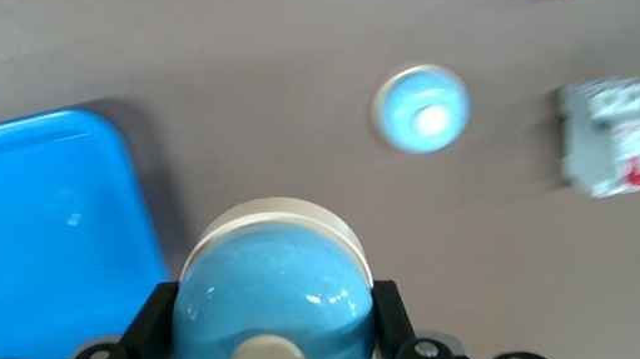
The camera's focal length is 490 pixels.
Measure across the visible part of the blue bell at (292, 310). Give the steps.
Actual size ~ 5.4 cm
Opposite edges: (174, 310), (373, 310)
Apparent size = 373 - 174 = 199 px
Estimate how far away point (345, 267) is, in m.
0.131
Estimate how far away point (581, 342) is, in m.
0.422
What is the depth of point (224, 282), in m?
0.124
